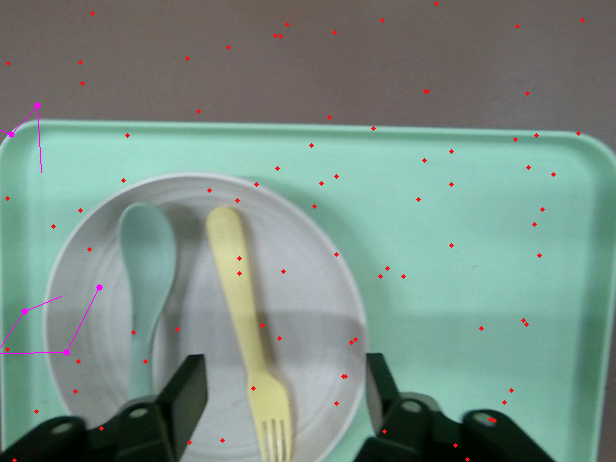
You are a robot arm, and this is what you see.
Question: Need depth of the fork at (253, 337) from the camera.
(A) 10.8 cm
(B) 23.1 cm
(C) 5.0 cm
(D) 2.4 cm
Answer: B

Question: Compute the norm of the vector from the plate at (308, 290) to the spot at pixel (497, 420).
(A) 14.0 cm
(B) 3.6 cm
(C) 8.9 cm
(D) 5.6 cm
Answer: A

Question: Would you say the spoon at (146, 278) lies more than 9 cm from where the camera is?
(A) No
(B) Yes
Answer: B

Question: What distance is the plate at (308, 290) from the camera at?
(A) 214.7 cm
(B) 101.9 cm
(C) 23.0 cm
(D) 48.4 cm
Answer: C

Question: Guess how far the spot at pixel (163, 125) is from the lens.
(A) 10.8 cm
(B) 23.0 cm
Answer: B

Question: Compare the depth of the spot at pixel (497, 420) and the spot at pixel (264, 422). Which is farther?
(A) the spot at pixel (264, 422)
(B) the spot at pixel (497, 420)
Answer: A

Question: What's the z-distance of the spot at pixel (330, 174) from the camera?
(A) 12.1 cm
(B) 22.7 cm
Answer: B

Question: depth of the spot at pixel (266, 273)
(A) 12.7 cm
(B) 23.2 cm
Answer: B

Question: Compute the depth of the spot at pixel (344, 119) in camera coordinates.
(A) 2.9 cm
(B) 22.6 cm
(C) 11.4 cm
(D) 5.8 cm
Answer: B

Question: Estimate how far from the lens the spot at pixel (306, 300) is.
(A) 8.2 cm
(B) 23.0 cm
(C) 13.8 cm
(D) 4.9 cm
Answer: B

